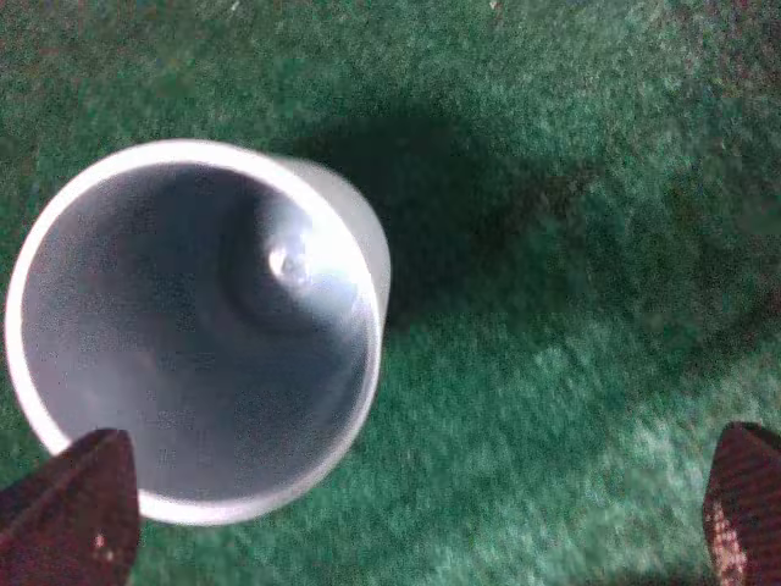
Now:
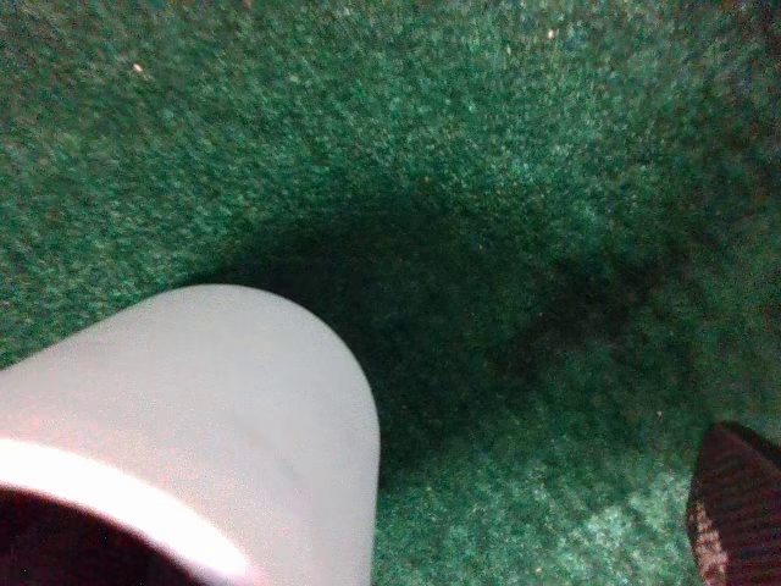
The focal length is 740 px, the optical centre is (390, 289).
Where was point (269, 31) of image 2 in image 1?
out of view
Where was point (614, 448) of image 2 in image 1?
[556, 298]
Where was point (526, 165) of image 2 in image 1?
[502, 89]
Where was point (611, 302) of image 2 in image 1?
[558, 190]
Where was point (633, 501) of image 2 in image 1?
[568, 337]
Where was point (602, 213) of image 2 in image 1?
[554, 125]
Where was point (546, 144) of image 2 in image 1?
[517, 74]
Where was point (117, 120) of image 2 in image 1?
[217, 44]
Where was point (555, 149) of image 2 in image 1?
[523, 78]
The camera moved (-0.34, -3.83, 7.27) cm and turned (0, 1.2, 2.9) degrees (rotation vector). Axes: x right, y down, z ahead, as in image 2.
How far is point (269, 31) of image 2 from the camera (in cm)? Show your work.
In image 1: out of view, so can't triangulate
Depth ~ 17.0 cm
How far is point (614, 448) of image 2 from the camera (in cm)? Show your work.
In image 1: (556, 298)
Lens distortion: small
Without the rotation = (556, 298) rotated by (0, -1.2, -2.9) degrees = (540, 290)
Shift in y = 290 - 448 = -158 px
Pixels from centre = 290 - 289 = 1 px
Depth = (focal length * move down - pixels from centre * move ahead) / shift = (740 * (-3.83) - 1 * 7.27) / (-158) = (-2834.2 - 7.27) / (-158) = -2841.47 / (-158) = 18.0 cm
